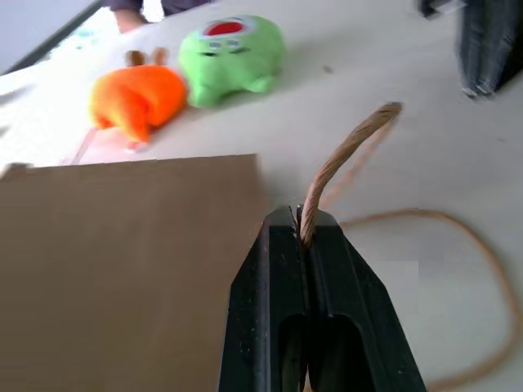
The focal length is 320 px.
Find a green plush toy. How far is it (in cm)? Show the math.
Location: (233, 55)
Edges: (184, 70), (283, 47)
Span in pixels = sqrt((283 - 184)^2 + (70 - 47)^2) = 102 px
Physical span ≈ 9.4 cm
Depth = focal length * physical span / span in pixels = 320 * 9.4 / 102 = 29.5 cm
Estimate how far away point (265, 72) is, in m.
0.29
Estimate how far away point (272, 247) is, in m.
0.07
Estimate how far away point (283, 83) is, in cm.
29.2
